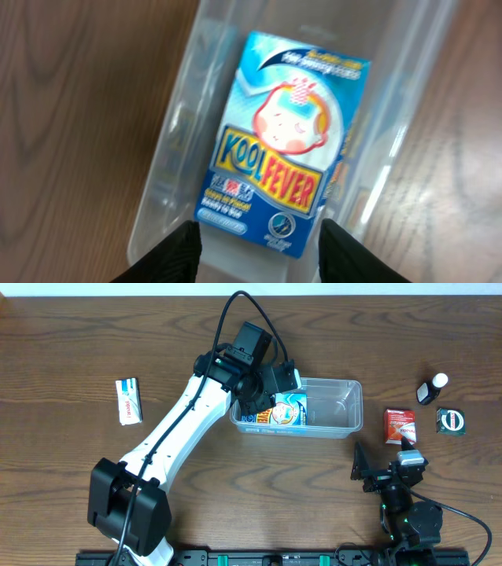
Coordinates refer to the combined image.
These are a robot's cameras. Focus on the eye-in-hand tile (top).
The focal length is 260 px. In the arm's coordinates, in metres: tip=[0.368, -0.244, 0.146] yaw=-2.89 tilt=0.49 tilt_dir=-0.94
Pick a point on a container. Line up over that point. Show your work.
Container: pixel (169, 181)
Going straight down, the gripper lands at: (278, 181)
Gap right in the image ≈ -0.117 m
Gap up in the image ≈ -0.009 m
Image right, in the arm's axes = (cos(yaw), sin(yaw)) = (cos(-2.89), sin(-2.89)) = (-0.969, -0.249)
Image up, in the arm's axes = (-sin(yaw), cos(yaw)) = (0.249, -0.969)
Move = gap right × image right + gap up × image up = -0.117 × (-0.969, -0.249) + (-0.009) × (0.249, -0.969) = (0.111, 0.038) m
Target = tip + move = (0.368, -0.244) + (0.111, 0.038) = (0.479, -0.206) m
Distance to move = √(0.111² + 0.038²) = 0.117 m
Already lined up (within 0.02 m)? 0.117 ≥ 0.02, so no
